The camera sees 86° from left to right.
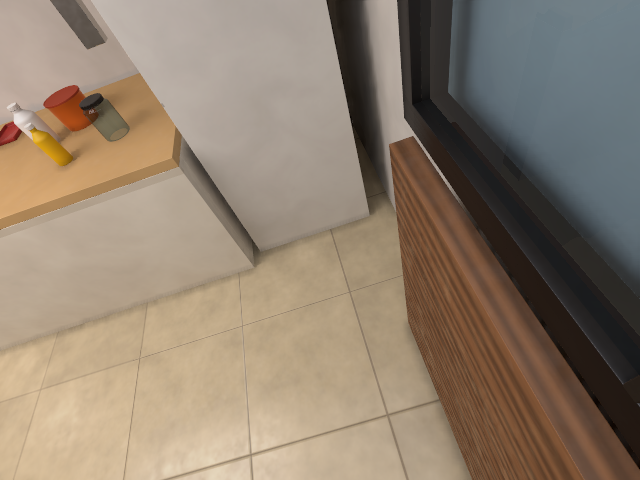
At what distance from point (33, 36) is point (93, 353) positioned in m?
1.76

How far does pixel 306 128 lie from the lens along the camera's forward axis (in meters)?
1.51

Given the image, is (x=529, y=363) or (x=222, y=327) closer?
(x=529, y=363)

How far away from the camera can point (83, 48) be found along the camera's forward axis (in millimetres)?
1917

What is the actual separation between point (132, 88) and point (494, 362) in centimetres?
216.8

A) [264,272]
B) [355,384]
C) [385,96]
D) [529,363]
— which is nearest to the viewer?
[529,363]

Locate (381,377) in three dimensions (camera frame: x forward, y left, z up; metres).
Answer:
(1.494, -0.270, -0.603)

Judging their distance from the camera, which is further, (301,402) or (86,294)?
(86,294)

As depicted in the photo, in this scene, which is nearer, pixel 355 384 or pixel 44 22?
pixel 355 384

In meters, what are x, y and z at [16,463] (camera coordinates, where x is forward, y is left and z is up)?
(1.673, 1.490, -1.097)

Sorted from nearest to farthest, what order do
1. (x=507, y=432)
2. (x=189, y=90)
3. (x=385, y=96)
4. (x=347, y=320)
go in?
(x=507, y=432), (x=189, y=90), (x=385, y=96), (x=347, y=320)

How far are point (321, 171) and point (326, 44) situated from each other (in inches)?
23.19

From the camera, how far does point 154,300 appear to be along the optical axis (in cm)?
207.2

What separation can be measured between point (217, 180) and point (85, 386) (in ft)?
4.39

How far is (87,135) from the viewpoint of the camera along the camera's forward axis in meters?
1.69

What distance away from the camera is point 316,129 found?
5.013 feet

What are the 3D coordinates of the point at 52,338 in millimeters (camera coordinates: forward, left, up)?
(2093, 1643, -605)

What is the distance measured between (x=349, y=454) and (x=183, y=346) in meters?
1.02

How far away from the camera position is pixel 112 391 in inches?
69.95

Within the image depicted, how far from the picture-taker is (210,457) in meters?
1.47

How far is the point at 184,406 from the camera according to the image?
163.4 centimetres

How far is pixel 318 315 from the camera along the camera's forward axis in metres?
1.74

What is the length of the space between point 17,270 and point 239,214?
1094mm
